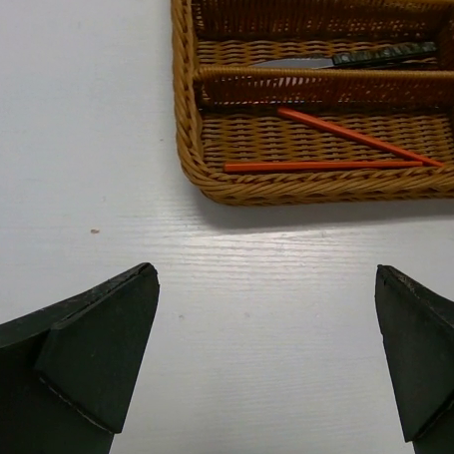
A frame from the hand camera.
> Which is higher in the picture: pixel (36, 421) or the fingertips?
the fingertips
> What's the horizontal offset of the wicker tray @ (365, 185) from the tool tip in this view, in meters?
right: 0.072m
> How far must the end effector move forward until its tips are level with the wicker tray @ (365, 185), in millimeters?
140mm
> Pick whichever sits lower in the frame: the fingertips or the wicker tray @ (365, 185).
the fingertips
